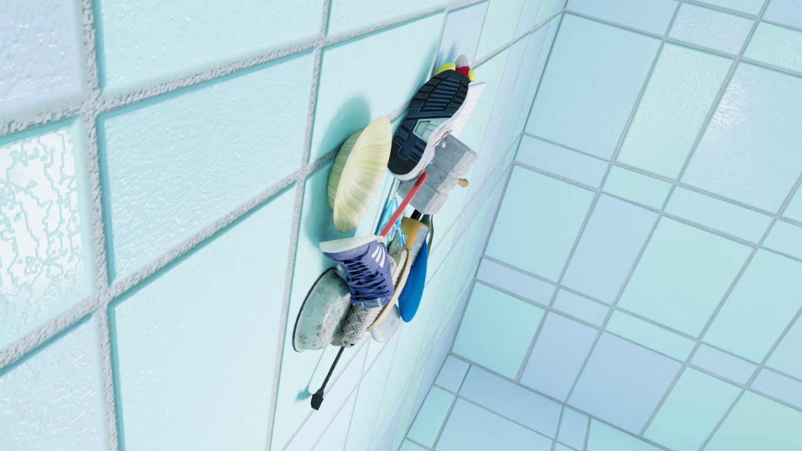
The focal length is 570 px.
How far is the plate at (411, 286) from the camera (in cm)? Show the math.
Opposite edges: (428, 247), (401, 318)
Actual size across the view ≈ 18.2 cm
Apparent size = √((428 - 401)² + (318 - 247)²) = 76 px
Distance from the camera = focal length · actual size / apparent size = 570 · 18.2 / 76 = 136.5 cm
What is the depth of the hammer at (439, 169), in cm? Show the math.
Opposite edges: (461, 141), (412, 207)
Actual size across the view ≈ 18.6 cm
Apparent size = √((461 - 412)² + (207 - 141)²) = 82 px
Distance from the camera = focal length · actual size / apparent size = 570 · 18.6 / 82 = 129.3 cm
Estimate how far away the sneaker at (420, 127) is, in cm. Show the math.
Opposite edges: (461, 73), (388, 170)
Actual size across the view ≈ 23.1 cm
Apparent size = √((461 - 388)² + (170 - 73)²) = 121 px
Distance from the camera = focal length · actual size / apparent size = 570 · 23.1 / 121 = 108.8 cm
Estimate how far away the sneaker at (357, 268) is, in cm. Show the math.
Opposite edges: (321, 250), (387, 250)
Actual size across the view ≈ 10.7 cm
Apparent size = 387 - 321 = 66 px
Distance from the camera = focal length · actual size / apparent size = 570 · 10.7 / 66 = 92.4 cm
